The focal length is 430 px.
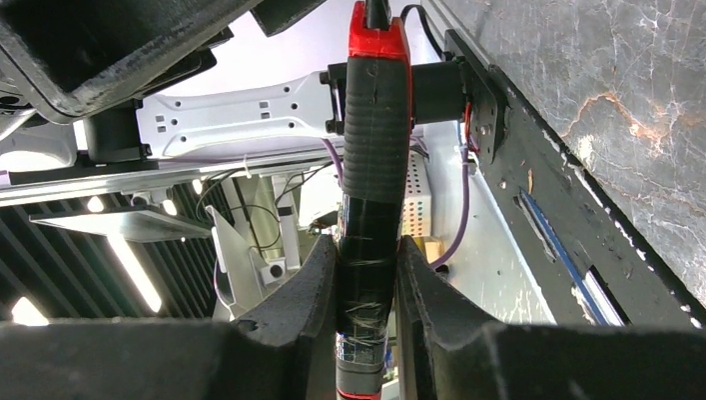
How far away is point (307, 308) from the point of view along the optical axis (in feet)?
0.280

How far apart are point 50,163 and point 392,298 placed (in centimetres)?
41.1

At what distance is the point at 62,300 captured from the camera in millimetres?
3001

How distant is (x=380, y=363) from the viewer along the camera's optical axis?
0.123m

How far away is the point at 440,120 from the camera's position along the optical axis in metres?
0.454

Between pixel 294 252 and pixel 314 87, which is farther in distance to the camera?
pixel 294 252

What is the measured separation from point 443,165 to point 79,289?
10.867 feet

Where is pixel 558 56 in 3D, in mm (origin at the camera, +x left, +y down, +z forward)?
(-128, -89, 259)

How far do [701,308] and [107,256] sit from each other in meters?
3.904

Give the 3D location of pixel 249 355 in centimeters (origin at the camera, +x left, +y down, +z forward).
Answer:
(0.9, 1.4, 4.0)

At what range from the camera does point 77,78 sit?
0.323 ft

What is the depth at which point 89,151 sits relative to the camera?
1.462 feet

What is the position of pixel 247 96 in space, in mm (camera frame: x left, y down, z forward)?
(104, -103, 432)

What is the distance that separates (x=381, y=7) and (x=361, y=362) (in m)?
0.094

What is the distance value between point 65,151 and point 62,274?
10.421 feet

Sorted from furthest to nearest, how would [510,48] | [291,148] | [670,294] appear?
[291,148], [510,48], [670,294]

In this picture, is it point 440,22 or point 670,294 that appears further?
point 440,22

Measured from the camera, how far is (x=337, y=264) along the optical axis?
11.9 cm

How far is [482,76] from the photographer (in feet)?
1.296

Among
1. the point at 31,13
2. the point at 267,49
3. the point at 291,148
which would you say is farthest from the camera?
the point at 291,148

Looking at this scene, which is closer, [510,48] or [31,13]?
[31,13]

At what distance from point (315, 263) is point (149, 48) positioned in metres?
0.064

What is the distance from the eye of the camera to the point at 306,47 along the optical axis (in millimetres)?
730
